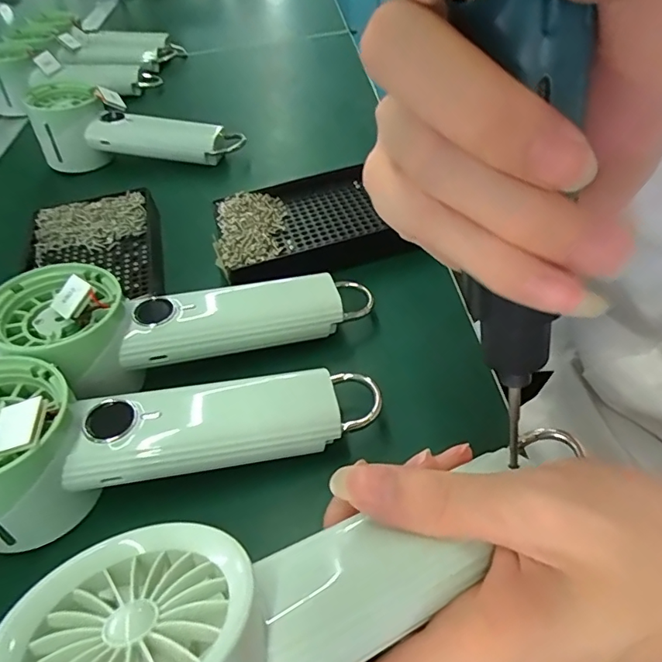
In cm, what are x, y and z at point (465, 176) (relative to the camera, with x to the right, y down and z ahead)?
(3.1, -3.6, 11.6)

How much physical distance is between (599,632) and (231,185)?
0.403 m

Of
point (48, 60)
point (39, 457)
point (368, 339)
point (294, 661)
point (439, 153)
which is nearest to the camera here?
point (439, 153)

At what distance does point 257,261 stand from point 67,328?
11.8 centimetres

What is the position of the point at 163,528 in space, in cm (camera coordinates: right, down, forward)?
(-5.2, 6.2, 15.5)

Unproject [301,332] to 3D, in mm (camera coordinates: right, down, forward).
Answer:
(-16, 1, 280)

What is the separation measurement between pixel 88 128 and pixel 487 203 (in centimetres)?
43.6

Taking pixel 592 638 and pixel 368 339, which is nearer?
pixel 592 638

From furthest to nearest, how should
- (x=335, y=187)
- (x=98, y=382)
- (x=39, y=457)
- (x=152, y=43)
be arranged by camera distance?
(x=152, y=43)
(x=335, y=187)
(x=98, y=382)
(x=39, y=457)

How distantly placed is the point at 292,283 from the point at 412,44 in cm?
19.6

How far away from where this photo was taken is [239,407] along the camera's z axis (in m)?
0.232

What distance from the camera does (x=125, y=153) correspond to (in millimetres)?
461

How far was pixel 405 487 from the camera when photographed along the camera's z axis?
0.162m

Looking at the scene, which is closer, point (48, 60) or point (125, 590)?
point (125, 590)

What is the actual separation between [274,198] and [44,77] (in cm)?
38.9

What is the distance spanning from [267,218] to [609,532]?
0.284 metres

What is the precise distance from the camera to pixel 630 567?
135 millimetres

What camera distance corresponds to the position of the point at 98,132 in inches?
17.52

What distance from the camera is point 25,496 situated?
7.83 inches

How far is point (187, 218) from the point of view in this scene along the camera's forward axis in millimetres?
418

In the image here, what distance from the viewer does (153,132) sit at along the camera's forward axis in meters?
0.447

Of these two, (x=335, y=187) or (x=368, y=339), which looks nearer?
(x=368, y=339)

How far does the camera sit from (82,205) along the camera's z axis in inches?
14.96
